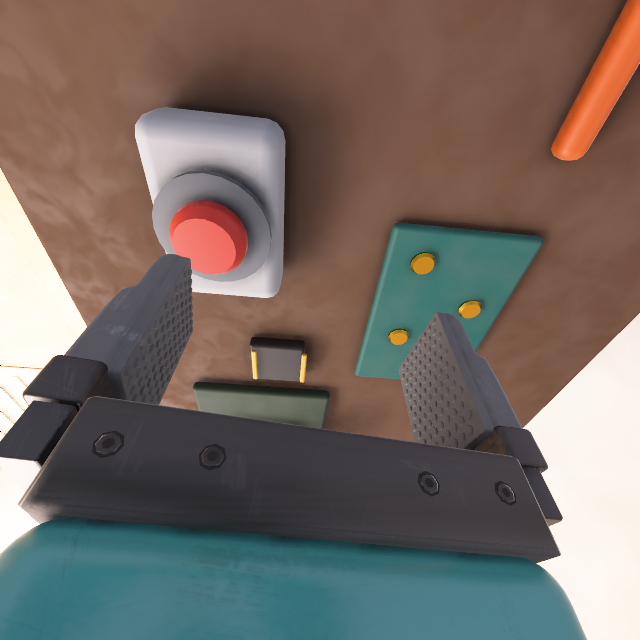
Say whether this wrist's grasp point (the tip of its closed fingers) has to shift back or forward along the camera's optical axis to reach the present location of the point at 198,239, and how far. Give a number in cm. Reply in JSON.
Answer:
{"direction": "forward", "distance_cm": 6.7}

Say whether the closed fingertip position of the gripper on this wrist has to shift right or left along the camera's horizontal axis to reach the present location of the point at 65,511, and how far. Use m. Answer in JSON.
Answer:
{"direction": "left", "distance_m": 0.034}

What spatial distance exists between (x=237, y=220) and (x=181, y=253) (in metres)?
0.043

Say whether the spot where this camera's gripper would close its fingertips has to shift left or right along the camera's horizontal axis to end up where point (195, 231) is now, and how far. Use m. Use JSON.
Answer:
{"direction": "left", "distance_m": 0.073}

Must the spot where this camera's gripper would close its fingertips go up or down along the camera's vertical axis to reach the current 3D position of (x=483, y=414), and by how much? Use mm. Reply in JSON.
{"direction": "down", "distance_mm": 27}

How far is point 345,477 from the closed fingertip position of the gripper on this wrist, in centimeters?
7.7

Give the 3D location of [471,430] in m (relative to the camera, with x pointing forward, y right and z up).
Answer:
(0.092, 0.044, -0.032)

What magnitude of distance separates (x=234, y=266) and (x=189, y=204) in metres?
0.046

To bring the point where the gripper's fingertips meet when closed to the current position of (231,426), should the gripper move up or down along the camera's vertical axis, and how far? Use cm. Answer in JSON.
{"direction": "down", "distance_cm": 2.1}

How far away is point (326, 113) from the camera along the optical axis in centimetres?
21.4

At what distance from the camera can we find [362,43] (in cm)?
19.0

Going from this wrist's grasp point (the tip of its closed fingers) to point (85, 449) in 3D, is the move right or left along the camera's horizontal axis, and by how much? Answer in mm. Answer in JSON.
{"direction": "left", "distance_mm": 36}

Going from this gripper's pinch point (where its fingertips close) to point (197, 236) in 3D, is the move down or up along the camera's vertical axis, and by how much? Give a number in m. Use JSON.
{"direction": "up", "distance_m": 0.053}

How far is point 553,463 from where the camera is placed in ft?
4.383

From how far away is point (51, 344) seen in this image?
62.11 inches

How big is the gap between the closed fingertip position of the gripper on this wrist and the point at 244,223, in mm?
112

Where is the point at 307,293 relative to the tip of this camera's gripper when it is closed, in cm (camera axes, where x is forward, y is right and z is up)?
(18.5, -0.8, 2.7)

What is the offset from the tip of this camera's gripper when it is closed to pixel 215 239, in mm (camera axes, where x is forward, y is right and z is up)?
(67, -62, 51)

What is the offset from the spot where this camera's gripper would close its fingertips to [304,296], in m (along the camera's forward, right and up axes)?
(0.188, -0.012, 0.024)

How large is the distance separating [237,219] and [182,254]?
43mm
